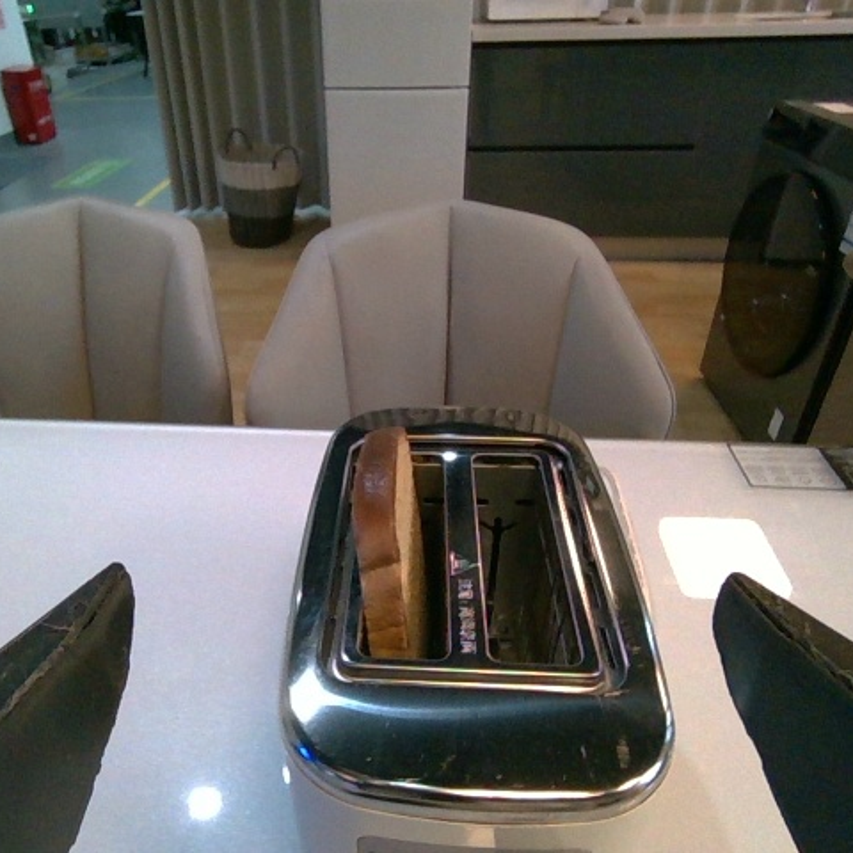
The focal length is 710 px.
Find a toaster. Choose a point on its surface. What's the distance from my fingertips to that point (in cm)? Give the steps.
Where the fingertips would meet: at (419, 593), depth ≈ 10.0 cm
Toaster: at (525, 736), depth ≈ 24.9 cm
Ahead = object depth − fingertip depth = 24.9 − 10.0 = 14.9 cm
Right of the fingertips ≈ 4.9 cm
Down from the fingertips ≈ 8.4 cm
Distance = √(ahead² + right² + down²) = √(14.9² + 4.9² + 8.4²) = 17.8 cm
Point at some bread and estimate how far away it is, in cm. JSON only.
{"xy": [386, 507], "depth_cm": 30.0}
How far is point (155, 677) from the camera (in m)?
0.503
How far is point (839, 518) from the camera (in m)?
0.638
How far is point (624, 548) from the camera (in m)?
0.332
